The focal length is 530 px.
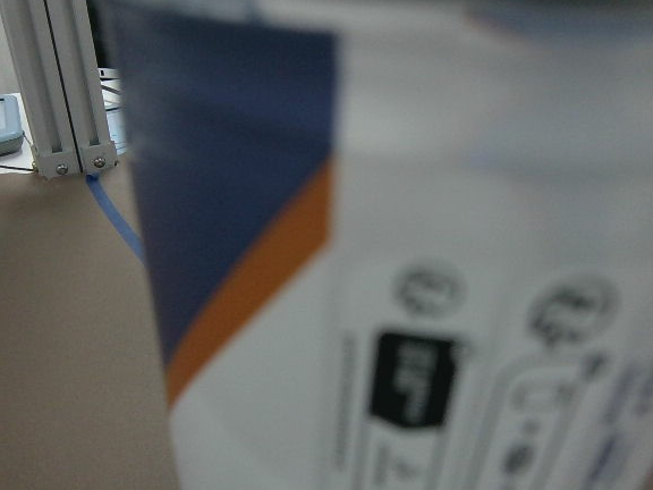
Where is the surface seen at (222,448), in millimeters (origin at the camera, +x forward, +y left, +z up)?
(183, 36, -71)

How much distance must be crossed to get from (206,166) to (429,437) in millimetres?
84

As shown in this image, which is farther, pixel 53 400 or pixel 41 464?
pixel 53 400

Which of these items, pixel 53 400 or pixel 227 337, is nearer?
pixel 227 337

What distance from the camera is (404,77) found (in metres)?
0.121

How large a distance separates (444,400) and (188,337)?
0.070 meters

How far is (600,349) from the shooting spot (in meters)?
0.125

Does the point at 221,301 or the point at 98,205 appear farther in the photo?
the point at 98,205

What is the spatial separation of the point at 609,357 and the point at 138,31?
0.558 ft

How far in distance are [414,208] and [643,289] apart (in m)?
0.072

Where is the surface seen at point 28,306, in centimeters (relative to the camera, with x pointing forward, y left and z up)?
(32.7, 18.5, -3.9)

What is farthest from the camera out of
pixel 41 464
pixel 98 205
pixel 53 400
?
pixel 98 205

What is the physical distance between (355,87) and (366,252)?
4.3cm

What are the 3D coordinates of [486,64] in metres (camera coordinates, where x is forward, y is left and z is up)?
(0.123, -0.037, 0.042)

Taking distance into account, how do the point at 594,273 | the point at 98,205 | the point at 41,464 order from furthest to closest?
the point at 98,205
the point at 41,464
the point at 594,273

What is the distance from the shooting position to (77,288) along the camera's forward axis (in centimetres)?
34.4

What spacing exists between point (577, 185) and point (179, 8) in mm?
126

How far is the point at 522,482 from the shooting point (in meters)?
0.114

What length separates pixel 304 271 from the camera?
0.346 ft

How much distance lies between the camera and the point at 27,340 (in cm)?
30.2

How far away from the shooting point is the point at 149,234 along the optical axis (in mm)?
175

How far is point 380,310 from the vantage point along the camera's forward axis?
0.328 feet

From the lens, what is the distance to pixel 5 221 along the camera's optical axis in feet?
1.354
